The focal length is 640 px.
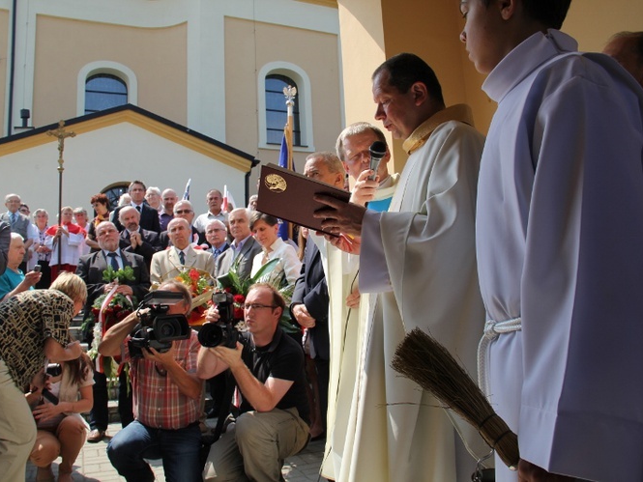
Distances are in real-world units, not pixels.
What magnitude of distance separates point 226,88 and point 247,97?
0.73m

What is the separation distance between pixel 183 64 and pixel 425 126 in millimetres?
20068

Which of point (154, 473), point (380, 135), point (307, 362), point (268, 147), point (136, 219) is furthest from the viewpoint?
point (268, 147)

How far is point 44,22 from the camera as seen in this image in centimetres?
2042

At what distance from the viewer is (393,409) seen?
2.44 metres

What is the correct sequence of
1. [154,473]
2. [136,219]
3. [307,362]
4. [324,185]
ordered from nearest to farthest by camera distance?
[324,185] → [154,473] → [307,362] → [136,219]

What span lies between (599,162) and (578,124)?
11cm

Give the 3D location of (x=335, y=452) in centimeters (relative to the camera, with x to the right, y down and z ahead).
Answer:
(7, 102, 310)

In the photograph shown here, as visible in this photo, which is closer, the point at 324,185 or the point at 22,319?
the point at 324,185

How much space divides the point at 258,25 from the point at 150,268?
16.7m

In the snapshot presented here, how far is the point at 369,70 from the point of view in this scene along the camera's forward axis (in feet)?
16.6

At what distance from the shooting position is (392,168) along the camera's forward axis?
15.4ft

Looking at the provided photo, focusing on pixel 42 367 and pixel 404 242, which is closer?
pixel 404 242

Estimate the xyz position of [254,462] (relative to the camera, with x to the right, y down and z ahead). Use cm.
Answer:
(-42, 140, 406)

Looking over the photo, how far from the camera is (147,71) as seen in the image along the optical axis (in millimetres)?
21379

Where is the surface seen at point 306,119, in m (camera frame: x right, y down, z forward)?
(-0.50, -4.23, 22.29)

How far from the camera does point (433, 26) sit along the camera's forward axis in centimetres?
510

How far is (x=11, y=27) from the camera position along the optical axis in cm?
1991

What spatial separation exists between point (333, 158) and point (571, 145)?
10.7ft

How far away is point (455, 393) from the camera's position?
1.54 metres

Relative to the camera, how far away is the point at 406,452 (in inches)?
93.9

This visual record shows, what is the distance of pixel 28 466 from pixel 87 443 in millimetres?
576

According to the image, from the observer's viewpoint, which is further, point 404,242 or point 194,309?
point 194,309
